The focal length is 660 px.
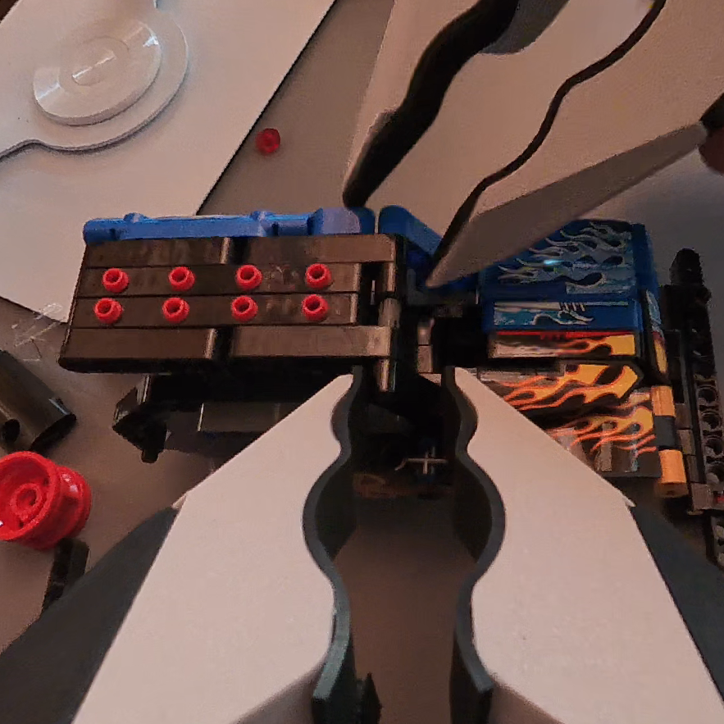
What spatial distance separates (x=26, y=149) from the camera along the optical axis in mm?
328

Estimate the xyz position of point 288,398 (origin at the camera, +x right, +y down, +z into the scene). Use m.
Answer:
(-0.017, 0.010, 0.158)

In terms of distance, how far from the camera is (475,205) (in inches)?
5.64

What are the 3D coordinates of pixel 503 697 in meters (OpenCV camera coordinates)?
(0.015, 0.035, 0.064)

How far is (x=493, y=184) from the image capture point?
0.141 meters

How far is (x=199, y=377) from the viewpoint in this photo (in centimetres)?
16.2

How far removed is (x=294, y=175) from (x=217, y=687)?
0.811ft

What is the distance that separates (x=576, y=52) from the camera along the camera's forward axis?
282 mm

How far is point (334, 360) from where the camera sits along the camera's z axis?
5.68 inches

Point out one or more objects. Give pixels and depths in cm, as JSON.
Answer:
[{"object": "partly built lego vehicle", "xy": [359, 316], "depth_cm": 14.9}, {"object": "black cylindrical connector", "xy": [6, 403], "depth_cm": 25.5}, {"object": "red plastic wheel hub", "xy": [31, 499], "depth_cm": 23.3}]

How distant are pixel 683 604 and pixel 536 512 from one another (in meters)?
0.023

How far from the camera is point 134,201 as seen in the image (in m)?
0.298

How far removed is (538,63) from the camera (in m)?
0.284
